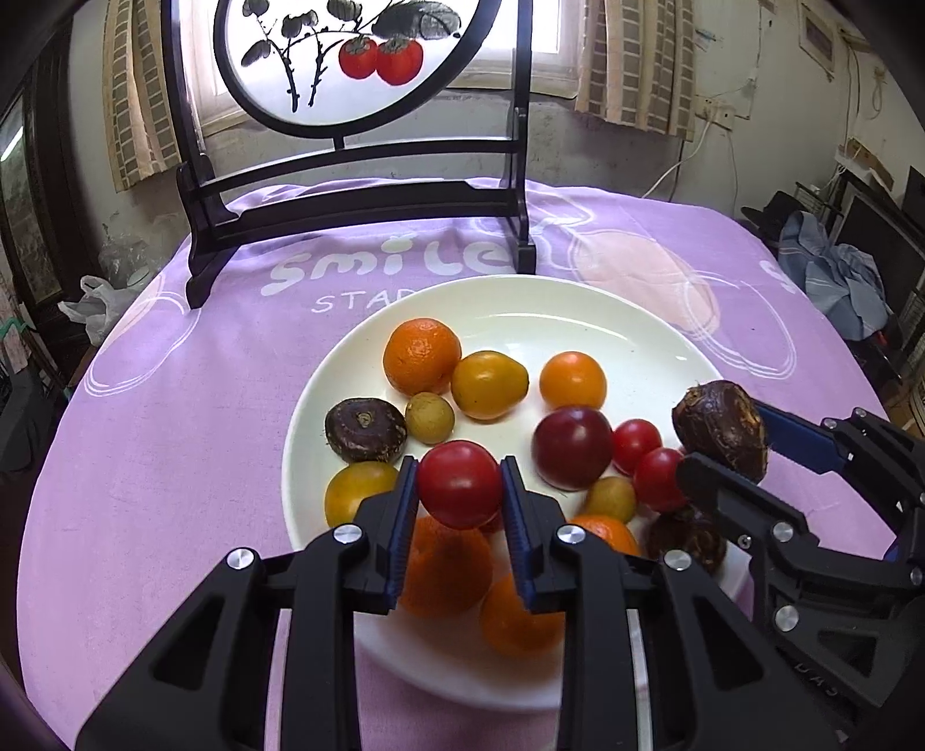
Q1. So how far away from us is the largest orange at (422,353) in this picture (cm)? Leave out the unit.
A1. 18.4

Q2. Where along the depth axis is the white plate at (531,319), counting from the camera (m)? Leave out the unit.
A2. 0.242

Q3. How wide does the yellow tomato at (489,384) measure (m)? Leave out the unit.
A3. 0.037

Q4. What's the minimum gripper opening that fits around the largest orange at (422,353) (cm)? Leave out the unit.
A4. 3.8

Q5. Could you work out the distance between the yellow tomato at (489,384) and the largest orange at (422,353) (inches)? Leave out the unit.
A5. 1.5

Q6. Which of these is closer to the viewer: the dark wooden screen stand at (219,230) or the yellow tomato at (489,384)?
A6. yellow tomato

